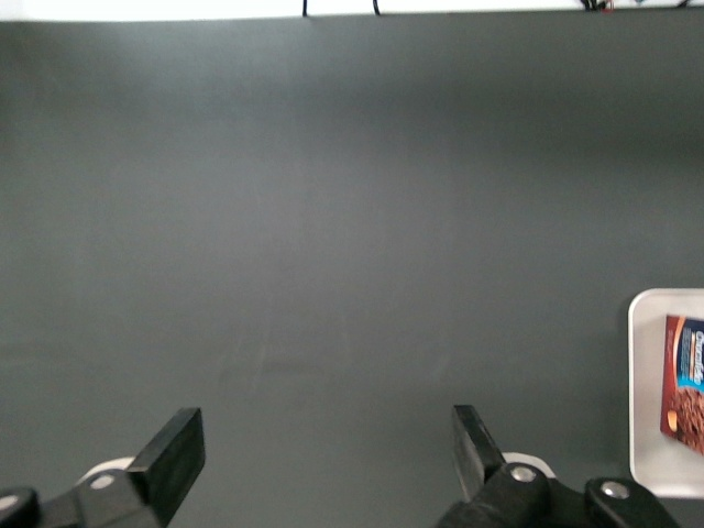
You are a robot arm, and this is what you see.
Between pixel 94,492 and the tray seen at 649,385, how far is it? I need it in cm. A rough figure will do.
~65 centimeters

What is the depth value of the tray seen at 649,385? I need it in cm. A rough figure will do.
~56 centimeters

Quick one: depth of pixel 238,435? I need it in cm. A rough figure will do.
~59 centimeters

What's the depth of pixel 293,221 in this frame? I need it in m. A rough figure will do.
~0.59 meters

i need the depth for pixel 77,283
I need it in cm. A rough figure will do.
~61 centimeters

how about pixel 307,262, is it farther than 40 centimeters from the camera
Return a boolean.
true

